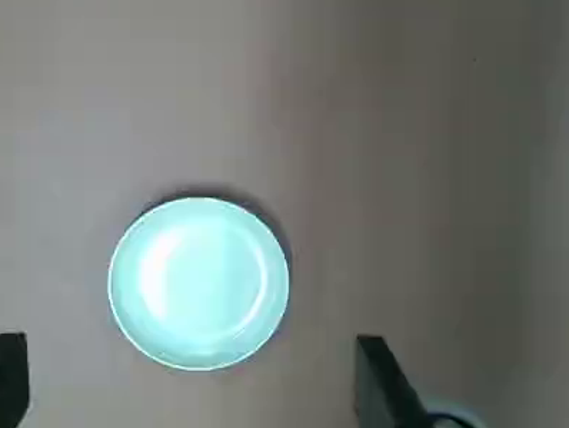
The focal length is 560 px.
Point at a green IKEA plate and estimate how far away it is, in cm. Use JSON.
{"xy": [198, 281], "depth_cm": 63.4}
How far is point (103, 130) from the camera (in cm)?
61.3
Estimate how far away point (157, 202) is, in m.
0.625
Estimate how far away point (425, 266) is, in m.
0.637
